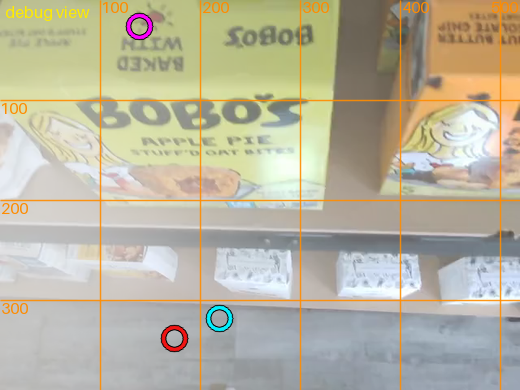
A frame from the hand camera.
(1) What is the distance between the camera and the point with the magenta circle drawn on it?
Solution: Around 0.214 metres
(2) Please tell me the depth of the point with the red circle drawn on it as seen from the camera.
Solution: Around 1.041 metres
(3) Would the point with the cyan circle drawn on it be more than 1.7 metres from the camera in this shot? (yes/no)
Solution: No
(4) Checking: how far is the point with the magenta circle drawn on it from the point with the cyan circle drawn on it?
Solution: Around 0.892 metres
